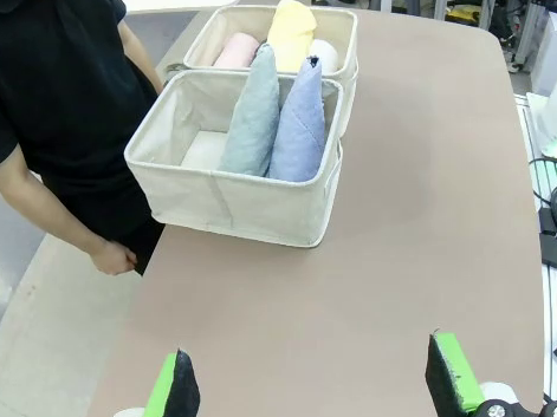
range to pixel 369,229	63.5cm
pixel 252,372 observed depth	52.0cm
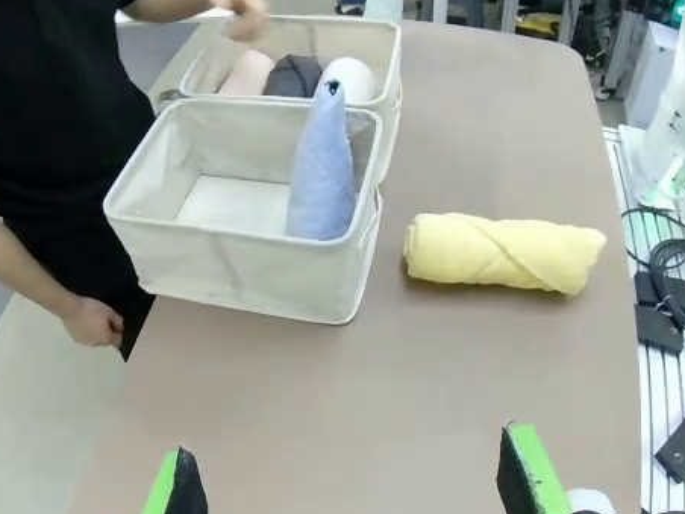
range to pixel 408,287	65.9cm
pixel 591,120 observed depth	86.9cm
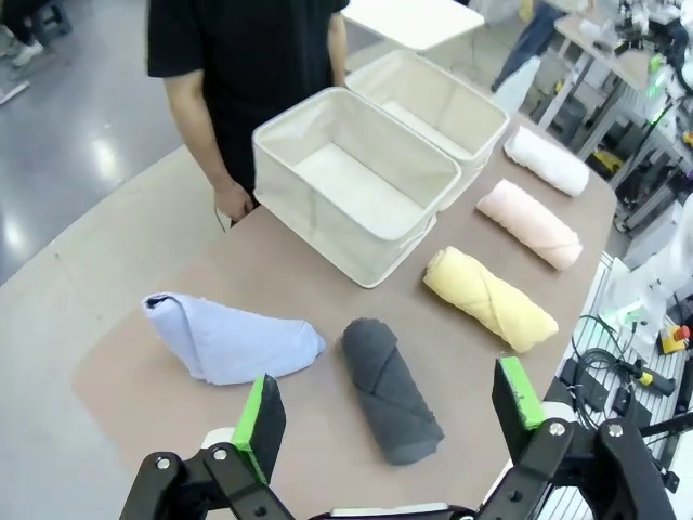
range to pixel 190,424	48.9cm
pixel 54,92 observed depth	195.5cm
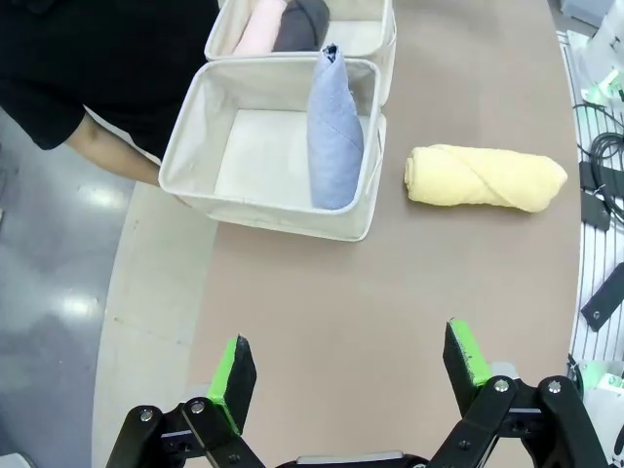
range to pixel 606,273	54.7cm
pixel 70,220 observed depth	183.4cm
